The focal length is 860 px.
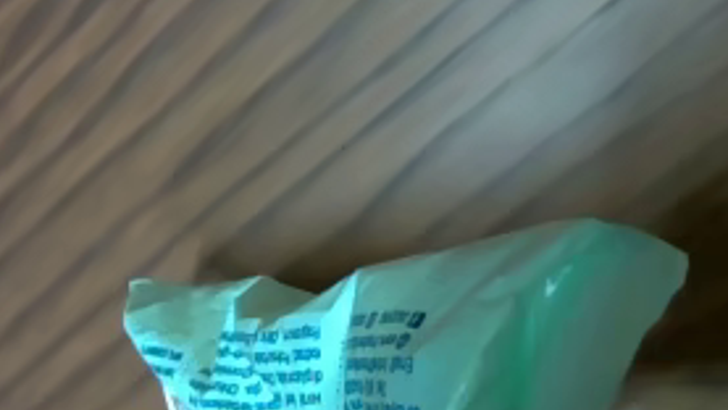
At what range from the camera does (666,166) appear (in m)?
0.147

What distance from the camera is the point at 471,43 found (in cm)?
15.7

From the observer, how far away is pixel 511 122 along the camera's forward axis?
0.156 meters

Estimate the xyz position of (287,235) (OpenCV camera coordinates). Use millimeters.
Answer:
(-14, 6, 175)

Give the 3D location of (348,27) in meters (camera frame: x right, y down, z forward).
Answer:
(-0.002, -0.033, 0.165)

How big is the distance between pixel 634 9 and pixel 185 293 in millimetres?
99

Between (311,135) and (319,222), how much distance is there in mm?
17

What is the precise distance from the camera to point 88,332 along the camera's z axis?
195mm

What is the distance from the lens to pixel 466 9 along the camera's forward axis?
0.156m

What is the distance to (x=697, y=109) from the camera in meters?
0.144

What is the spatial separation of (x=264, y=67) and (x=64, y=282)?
0.219 ft

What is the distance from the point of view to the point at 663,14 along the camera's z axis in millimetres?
144

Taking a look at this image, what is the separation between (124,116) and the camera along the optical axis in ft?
0.604

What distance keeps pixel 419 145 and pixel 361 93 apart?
1.5 centimetres

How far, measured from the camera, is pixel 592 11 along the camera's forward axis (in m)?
0.149

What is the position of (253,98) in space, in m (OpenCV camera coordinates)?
(-0.020, -0.020, 0.174)
